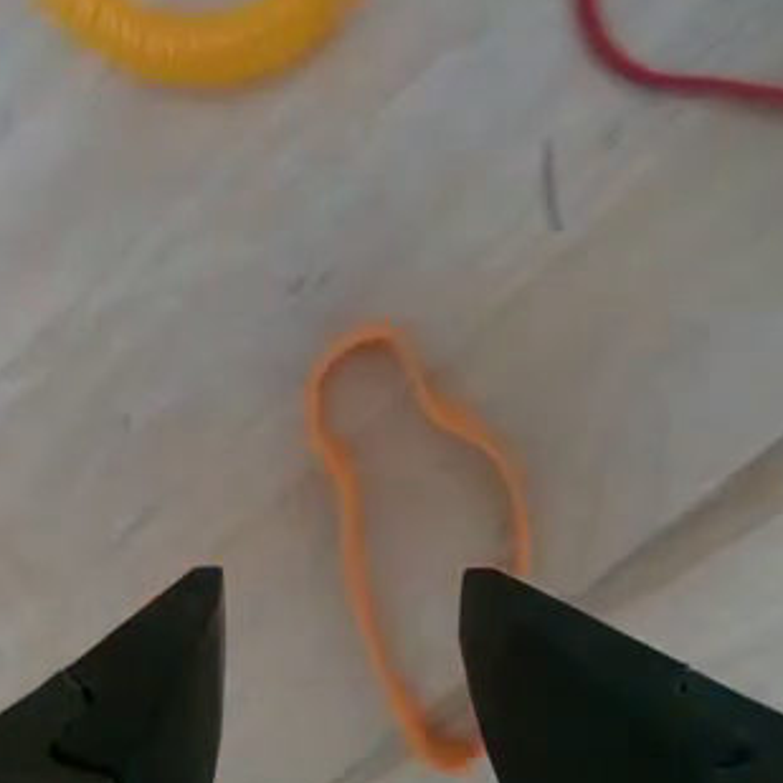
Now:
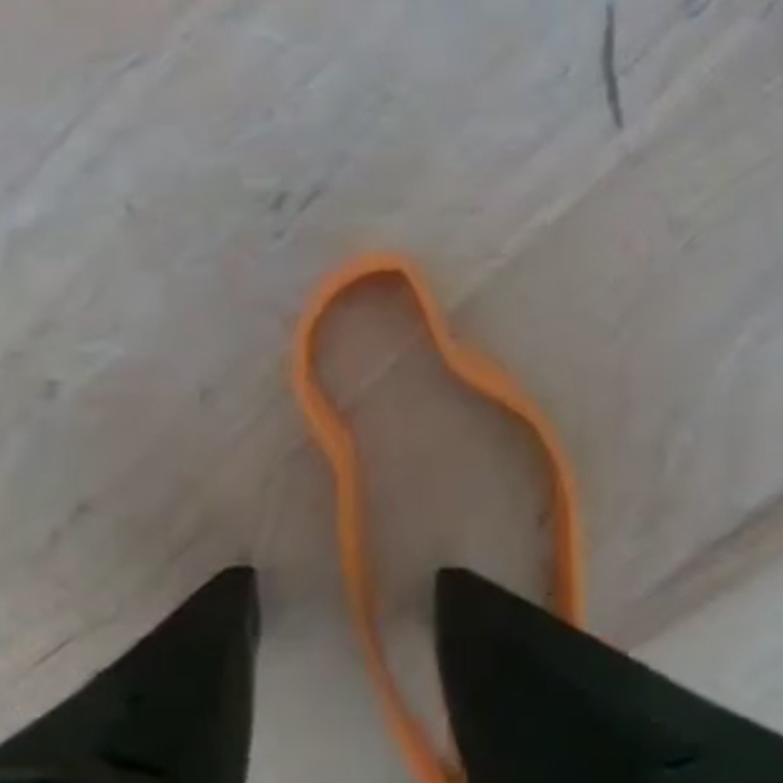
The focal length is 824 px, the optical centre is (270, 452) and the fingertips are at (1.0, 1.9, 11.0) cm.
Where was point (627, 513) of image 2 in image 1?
[567, 526]
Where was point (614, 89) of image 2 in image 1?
[553, 202]
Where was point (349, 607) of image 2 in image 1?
[349, 596]
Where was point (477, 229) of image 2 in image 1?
[449, 305]
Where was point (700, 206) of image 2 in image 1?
[621, 288]
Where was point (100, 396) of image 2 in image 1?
[164, 426]
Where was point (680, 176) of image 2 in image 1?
[605, 265]
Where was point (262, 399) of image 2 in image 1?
[285, 433]
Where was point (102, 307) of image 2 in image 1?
[165, 362]
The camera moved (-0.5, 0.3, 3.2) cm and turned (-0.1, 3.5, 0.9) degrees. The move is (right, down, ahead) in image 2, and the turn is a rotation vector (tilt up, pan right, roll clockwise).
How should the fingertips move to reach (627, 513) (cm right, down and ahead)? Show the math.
Same point in image 1: (567, 526)
Lens distortion: small
With the camera's turn undone = (567, 526) rotated by (0.1, -3.5, -0.9) degrees = (512, 519)
Shift in x = 512 - 627 = -115 px
Pixels from centre = 512 - 270 = 242 px
Depth = (focal length × move right - pixels from centre × move ahead) / shift = (824 × (-0.5) - 242 × 3.2) / (-115) = (-412 - 774.4) / (-115) = -1186.4 / (-115) = 10.3 cm
Right of the camera = (x - centre x) × depth / focal length = (627 - 270) × 10.3 / 824 = 4.5 cm
Down from the camera = (y - centre y) × depth / focal length = (513 - 452) × 10.3 / 824 = 0.8 cm
Offset = (right, down, depth) - fingertips = (4.5, 0.8, 10.3) - (1.0, 1.9, 11.0) = (3.5, -1.1, -0.7) cm
Would closing now pinch that exact spot? maybe
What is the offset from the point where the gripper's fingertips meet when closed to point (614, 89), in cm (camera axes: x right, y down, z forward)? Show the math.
Same point in image 1: (553, 202)
Lens distortion: small
With the camera's turn undone = (553, 202) rotated by (0.1, -3.5, -0.9) degrees = (494, 201)
Shift in x = 494 - 614 = -120 px
Pixels from centre = 494 - 270 = 224 px
Depth = (focal length × move right - pixels from centre × move ahead) / shift = (824 × (-0.5) - 224 × 3.2) / (-120) = (-412 - 716.8) / (-120) = -1128.8 / (-120) = 9.4 cm
Right of the camera = (x - centre x) × depth / focal length = (614 - 270) × 9.4 / 824 = 3.9 cm
Down from the camera = (y - centre y) × depth / focal length = (89 - 452) × 9.4 / 824 = -4.1 cm
Offset = (right, down, depth) - fingertips = (3.9, -4.1, 9.4) - (1.0, 1.9, 11.0) = (2.9, -6.0, -1.6) cm
Would closing now pinch that exact spot? no
